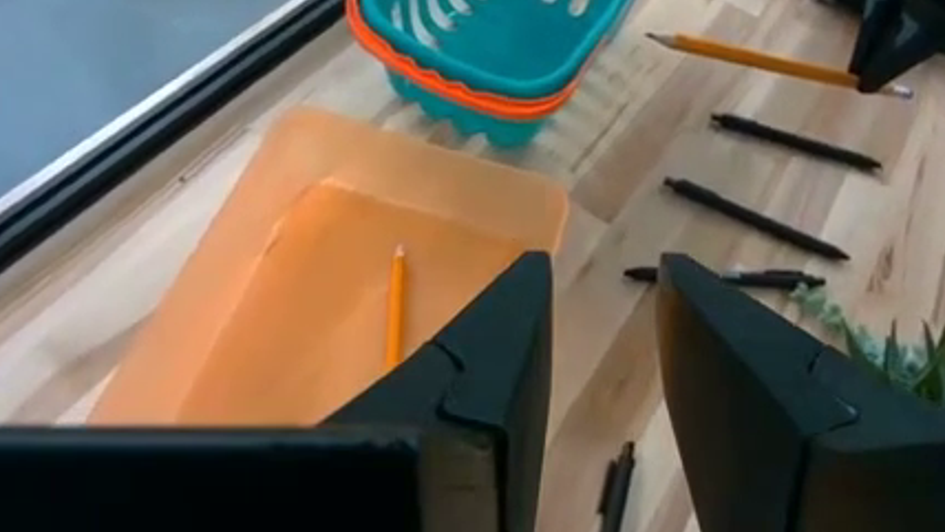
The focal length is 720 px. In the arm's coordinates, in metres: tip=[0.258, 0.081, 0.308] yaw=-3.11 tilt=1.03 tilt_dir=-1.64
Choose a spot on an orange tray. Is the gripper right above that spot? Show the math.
Orange tray: pixel (259, 347)
Going straight down, the gripper lands: below the picture
Gap right in the picture: about -0.129 m
Gap up in the picture: about 0.121 m
Picture right, in the arm's axes = (cos(yaw), sin(yaw)) = (cos(-3.11), sin(-3.11)) = (-1.000, -0.032)
Picture up, in the arm's axes = (-sin(yaw), cos(yaw)) = (0.032, -1.000)
Move = gap right * picture right + gap up * picture up = -0.129 * (-1.000, -0.032) + 0.121 * (0.032, -1.000) = (0.133, -0.117) m
Goal = tip + move = (0.258, 0.081) + (0.133, -0.117) = (0.391, -0.036) m
Distance to move = sqrt(0.133^2 + (-0.117)^2) = 0.177 m
Lined up (within 0.02 m)? 0.177 >= 0.02, so no
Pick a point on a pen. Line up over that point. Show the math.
Pen: pixel (694, 193)
Going straight down, the gripper lands: below the picture
Gap right in the picture: about 0.148 m
Gap up in the picture: about 0.260 m
Picture right, in the arm's axes = (cos(yaw), sin(yaw)) = (cos(-3.11), sin(-3.11)) = (-1.000, -0.032)
Picture up, in the arm's axes = (-sin(yaw), cos(yaw)) = (0.032, -1.000)
Move = gap right * picture right + gap up * picture up = 0.148 * (-1.000, -0.032) + 0.260 * (0.032, -1.000) = (-0.140, -0.265) m
Goal = tip + move = (0.258, 0.081) + (-0.140, -0.265) = (0.118, -0.184) m
Distance to move = sqrt((-0.140)^2 + (-0.265)^2) = 0.300 m
Lined up before moving (within 0.02 m)? 0.300 >= 0.02, so no
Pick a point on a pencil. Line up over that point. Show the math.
Pencil: pixel (400, 259)
Going straight down, the gripper lands: below the picture
Gap right in the picture: about -0.056 m
Gap up in the picture: about 0.185 m
Picture right, in the arm's axes = (cos(yaw), sin(yaw)) = (cos(-3.11), sin(-3.11)) = (-1.000, -0.032)
Picture up, in the arm's axes = (-sin(yaw), cos(yaw)) = (0.032, -1.000)
Move = gap right * picture right + gap up * picture up = -0.056 * (-1.000, -0.032) + 0.185 * (0.032, -1.000) = (0.062, -0.183) m
Goal = tip + move = (0.258, 0.081) + (0.062, -0.183) = (0.320, -0.102) m
Distance to move = sqrt(0.062^2 + (-0.183)^2) = 0.193 m
Lined up before moving (within 0.02 m)? 0.193 >= 0.02, so no
